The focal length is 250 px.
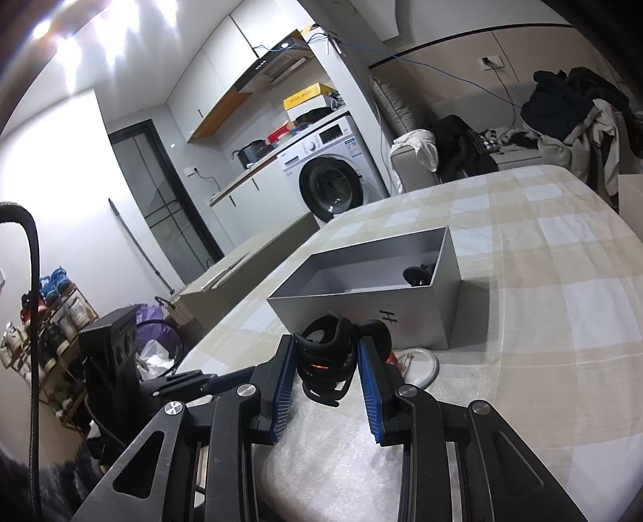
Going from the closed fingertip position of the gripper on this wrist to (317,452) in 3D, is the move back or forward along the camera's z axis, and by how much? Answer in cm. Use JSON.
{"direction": "forward", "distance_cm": 2.2}

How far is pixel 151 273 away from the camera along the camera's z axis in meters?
1.335

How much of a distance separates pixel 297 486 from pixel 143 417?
12.8cm

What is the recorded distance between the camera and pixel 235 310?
0.480 metres

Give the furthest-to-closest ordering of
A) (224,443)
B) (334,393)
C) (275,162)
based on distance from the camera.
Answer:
(275,162)
(334,393)
(224,443)

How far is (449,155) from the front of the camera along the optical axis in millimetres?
997

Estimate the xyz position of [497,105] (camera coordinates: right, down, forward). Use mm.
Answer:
(1009, -1029, 932)

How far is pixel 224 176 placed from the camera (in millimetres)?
2488

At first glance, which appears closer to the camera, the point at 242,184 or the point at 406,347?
the point at 406,347

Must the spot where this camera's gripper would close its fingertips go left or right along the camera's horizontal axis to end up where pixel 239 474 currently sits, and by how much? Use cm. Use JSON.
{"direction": "left", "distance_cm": 2.2}

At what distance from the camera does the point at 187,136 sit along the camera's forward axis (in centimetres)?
206.7

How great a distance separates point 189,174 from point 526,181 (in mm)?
2768

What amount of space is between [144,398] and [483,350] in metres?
0.279

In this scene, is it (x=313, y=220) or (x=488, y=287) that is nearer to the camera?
(x=488, y=287)

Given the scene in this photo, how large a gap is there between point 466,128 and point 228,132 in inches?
95.22

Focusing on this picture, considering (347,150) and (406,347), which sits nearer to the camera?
(406,347)

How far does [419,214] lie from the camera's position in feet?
1.522

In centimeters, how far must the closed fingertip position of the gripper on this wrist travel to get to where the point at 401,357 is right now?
9.5

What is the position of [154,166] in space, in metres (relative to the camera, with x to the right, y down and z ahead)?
(-1.742, -1.144, 1.866)

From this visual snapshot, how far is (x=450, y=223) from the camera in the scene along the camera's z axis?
0.369 m

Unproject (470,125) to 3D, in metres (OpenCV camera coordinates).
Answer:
(0.892, -0.957, 1.139)

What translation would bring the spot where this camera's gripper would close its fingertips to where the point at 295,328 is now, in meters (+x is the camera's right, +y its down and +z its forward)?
(-0.036, 0.018, 0.140)

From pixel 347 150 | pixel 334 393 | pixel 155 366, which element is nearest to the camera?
pixel 334 393

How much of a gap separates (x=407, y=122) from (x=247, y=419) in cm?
153.9

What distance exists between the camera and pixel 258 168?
1807 millimetres

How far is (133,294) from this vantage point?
123.4 cm

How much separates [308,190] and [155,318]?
4.110ft
